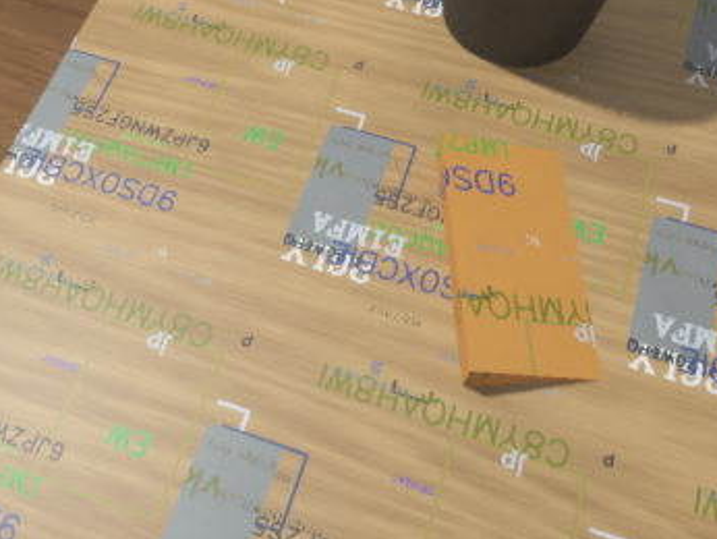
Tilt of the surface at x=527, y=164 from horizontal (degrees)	18
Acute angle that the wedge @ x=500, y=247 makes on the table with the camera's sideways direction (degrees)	87
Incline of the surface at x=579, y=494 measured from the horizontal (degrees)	0
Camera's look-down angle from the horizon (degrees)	65
